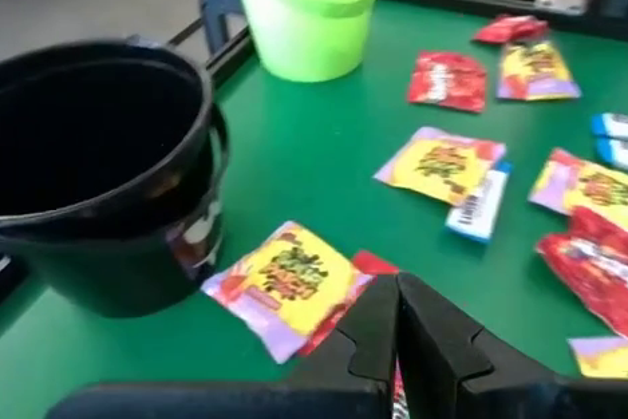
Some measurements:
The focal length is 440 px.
Is the yellow-and-pink packet to the gripper's left or to its right?
left

Robot, how far forward along the tool axis is the yellow-and-pink packet from your fingertips in millimeters? Roughly is fine.
152

